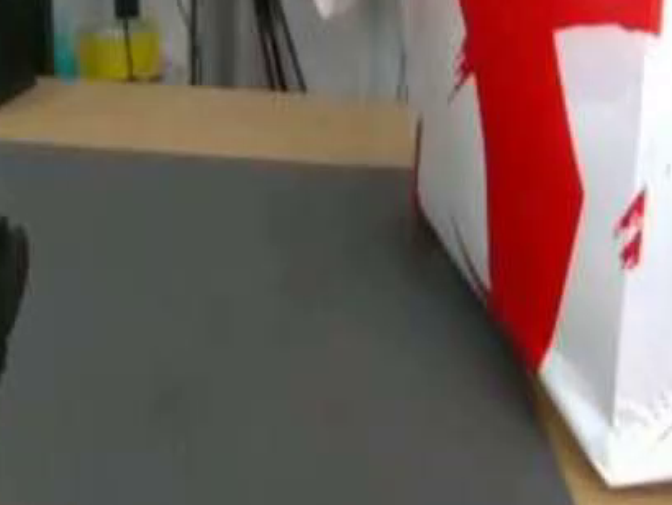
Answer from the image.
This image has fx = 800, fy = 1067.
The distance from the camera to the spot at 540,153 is 30.6 centimeters.
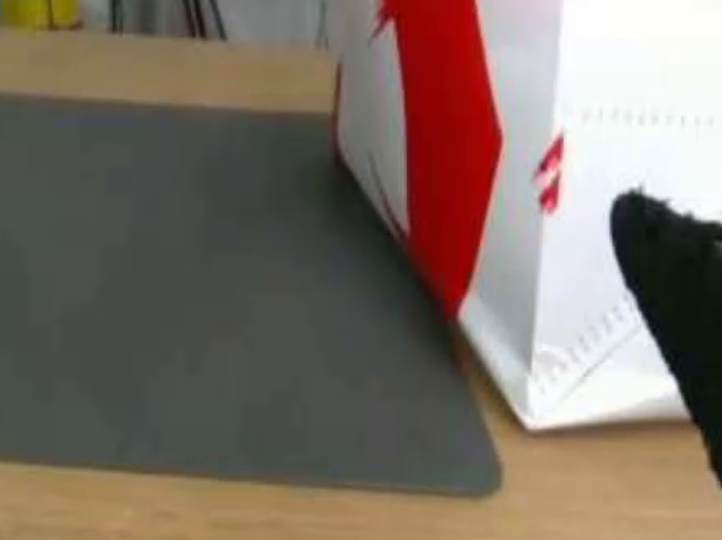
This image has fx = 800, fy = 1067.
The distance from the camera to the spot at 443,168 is 32.7 centimeters.
